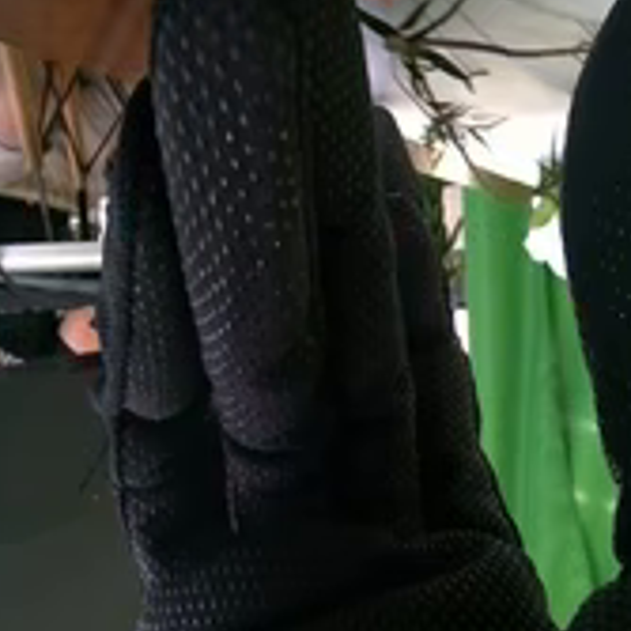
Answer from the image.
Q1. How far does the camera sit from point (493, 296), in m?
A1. 1.418 m.

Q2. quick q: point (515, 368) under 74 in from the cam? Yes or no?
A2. Yes.

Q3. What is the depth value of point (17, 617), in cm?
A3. 66.2 cm.

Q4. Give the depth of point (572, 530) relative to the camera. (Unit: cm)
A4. 127.0 cm.

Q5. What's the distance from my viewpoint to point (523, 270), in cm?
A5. 136.0 cm.

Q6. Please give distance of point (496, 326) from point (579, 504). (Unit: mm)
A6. 385 mm.

